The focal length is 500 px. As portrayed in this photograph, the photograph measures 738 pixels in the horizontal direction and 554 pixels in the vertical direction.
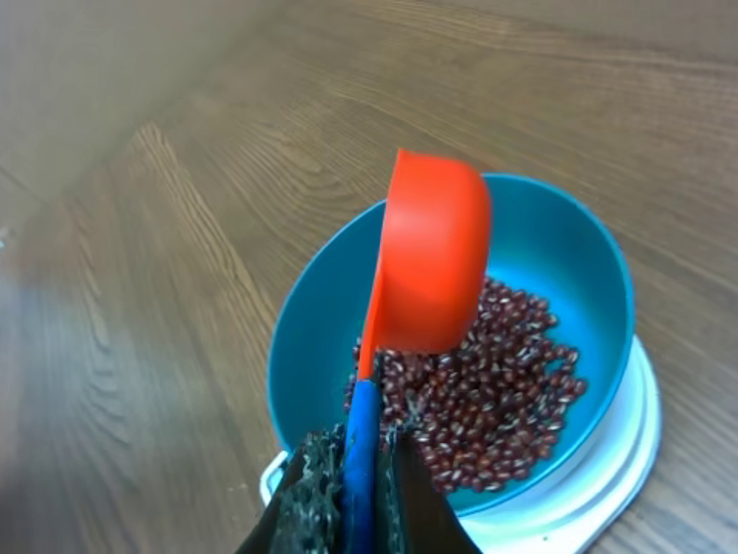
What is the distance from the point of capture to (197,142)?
2.310ft

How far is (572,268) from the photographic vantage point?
245 mm

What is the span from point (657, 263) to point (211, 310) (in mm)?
364

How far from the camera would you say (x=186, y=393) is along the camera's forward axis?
416 mm

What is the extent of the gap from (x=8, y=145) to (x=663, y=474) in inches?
37.13

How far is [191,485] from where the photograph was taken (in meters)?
0.358

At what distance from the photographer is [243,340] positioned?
42.1 centimetres

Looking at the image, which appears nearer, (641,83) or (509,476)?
(509,476)

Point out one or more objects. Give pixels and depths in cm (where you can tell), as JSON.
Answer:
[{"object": "beans", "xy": [495, 402], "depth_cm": 23.6}, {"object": "scoop", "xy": [434, 253]}]

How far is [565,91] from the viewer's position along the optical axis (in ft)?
1.369

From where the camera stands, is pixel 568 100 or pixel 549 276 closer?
pixel 549 276

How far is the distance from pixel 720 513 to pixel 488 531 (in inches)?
3.99

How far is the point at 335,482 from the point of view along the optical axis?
0.073 metres

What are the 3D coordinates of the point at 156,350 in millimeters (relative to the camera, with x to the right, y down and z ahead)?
(-199, 68, 469)

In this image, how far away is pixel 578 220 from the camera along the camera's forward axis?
0.710ft

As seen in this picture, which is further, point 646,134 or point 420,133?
point 420,133

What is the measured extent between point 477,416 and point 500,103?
313mm

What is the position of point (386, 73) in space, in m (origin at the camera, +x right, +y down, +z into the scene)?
(0.021, -0.235, 0.573)
